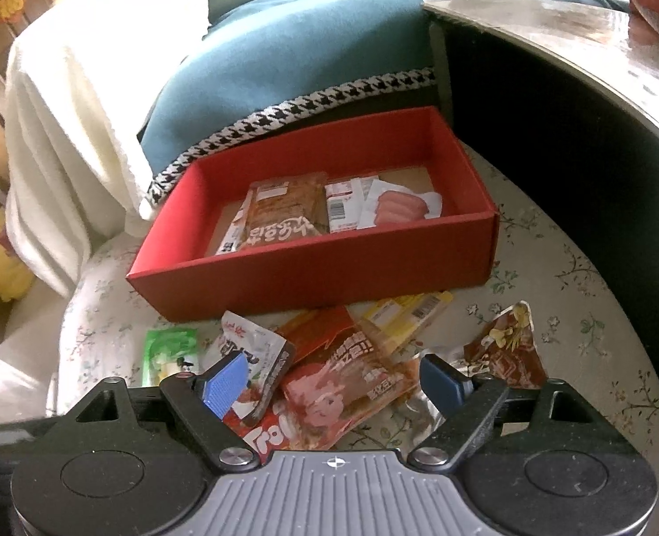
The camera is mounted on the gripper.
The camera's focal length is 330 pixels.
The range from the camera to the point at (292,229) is two hundred eighty millimetres.
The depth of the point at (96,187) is three hundred fifty-one millimetres.
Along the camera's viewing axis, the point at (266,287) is two hundred thirty-five millimetres out.
